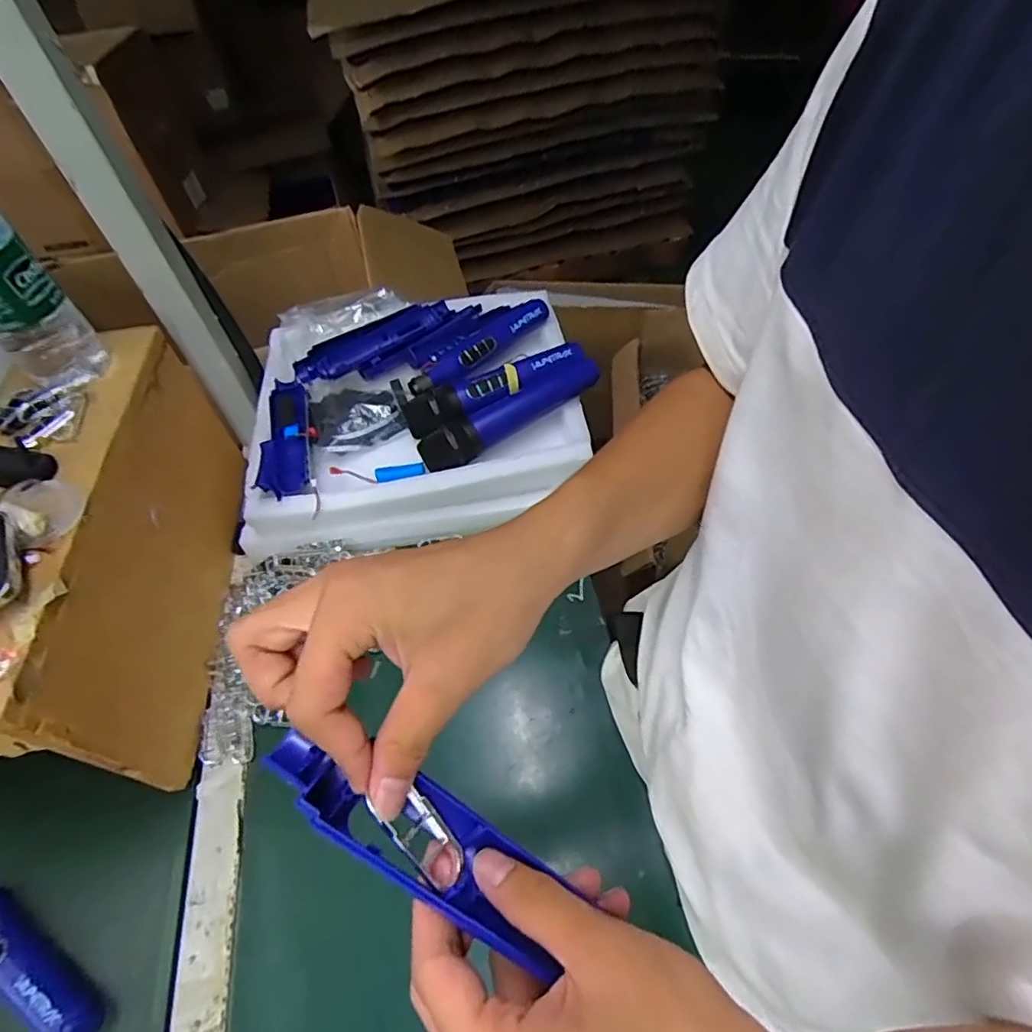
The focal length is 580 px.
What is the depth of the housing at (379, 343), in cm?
68.5
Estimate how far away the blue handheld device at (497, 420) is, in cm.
60.5
